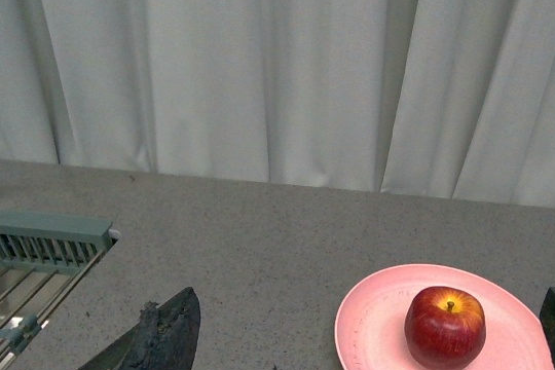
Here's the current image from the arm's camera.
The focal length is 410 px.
- the apple seen at (444, 323) lateral position vs fingertips: right by 9.6 centimetres
- Image-frame vertical shift to point the jaws at the apple seen at (444, 323): down
- TCP to the apple seen at (444, 323) along tool axis: 19.8 centimetres
